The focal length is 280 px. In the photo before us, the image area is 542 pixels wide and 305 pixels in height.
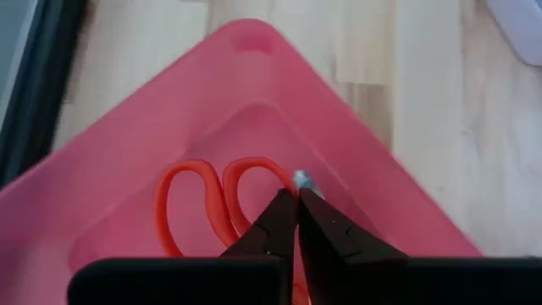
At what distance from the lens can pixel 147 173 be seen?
6.79 inches

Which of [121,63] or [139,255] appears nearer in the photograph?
[139,255]

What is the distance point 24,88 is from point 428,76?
25.5cm

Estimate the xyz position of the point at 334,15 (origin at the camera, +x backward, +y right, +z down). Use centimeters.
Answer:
(-18.5, 4.2, -9.5)

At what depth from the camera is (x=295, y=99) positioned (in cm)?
17.6

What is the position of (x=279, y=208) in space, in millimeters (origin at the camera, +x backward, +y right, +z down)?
(-85, 2, 17)

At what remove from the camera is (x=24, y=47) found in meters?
0.174

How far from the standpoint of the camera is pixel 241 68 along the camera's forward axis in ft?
0.595

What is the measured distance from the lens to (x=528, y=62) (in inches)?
6.70

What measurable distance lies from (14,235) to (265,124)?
15.5 cm

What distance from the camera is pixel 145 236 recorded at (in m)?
0.167

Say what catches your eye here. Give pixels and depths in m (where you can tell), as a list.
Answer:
- pink bin (253, 93): 0.178 m
- orange-handled scissors (215, 203)

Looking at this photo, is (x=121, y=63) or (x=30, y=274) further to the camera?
(x=121, y=63)

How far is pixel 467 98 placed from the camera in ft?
0.556

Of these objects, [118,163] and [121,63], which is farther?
[121,63]

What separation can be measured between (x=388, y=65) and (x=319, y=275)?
5.89 inches

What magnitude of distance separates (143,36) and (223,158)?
107mm

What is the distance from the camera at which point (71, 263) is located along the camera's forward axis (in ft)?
0.546
